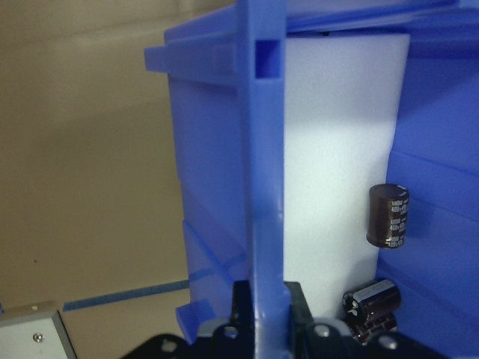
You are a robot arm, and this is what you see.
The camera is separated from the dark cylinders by 25.2 centimeters.
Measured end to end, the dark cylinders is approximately 4.8 centimeters.
